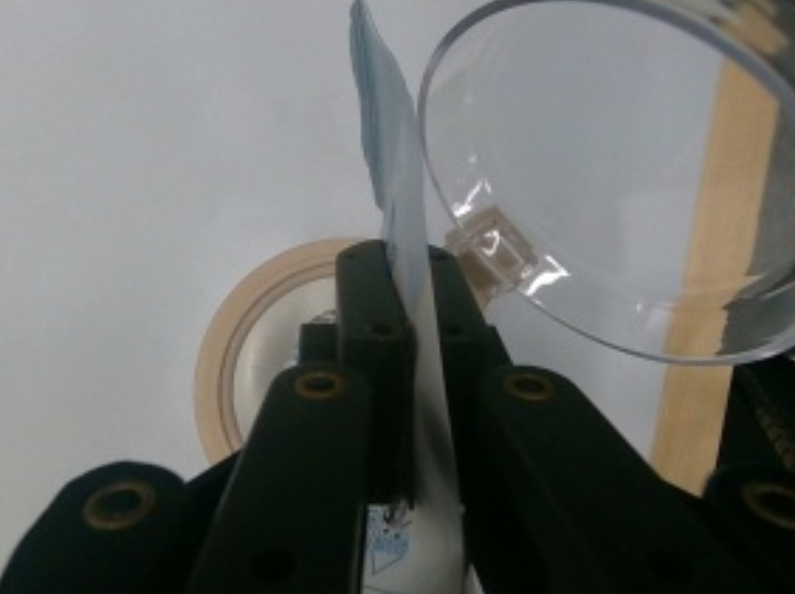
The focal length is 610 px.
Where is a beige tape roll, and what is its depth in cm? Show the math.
Pixel: (297, 268)
Edge pixels: (197, 430), (306, 245)
Size in pixels = √((306 - 197)² + (430 - 245)²) = 215 px
Physical size ≈ 5.4 cm
Distance from the camera = focal length · physical size / size in pixels = 610 · 5.4 / 215 = 15.3 cm
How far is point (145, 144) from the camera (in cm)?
24.8
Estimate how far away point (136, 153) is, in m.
0.248
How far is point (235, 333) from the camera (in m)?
0.156
